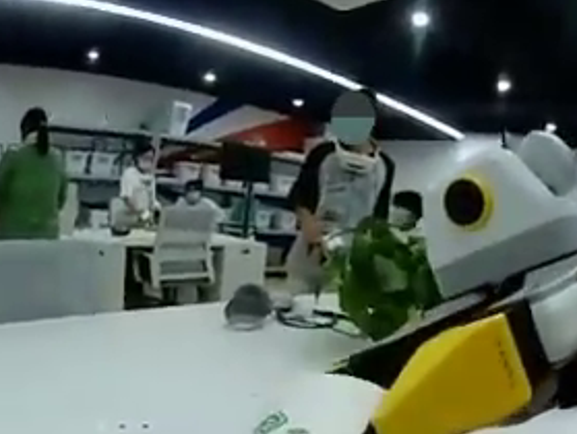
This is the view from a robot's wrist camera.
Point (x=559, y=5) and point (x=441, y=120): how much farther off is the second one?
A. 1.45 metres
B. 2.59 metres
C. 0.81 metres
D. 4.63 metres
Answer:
B
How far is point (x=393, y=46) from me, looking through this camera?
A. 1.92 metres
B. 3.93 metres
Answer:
B
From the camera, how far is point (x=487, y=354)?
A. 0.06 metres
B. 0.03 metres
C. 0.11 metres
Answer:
C
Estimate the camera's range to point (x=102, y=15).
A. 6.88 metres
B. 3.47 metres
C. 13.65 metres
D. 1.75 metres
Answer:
B
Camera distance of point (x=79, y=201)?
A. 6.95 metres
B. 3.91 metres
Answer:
B
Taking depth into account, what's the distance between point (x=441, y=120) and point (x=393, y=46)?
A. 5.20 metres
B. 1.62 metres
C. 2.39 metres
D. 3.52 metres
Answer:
B
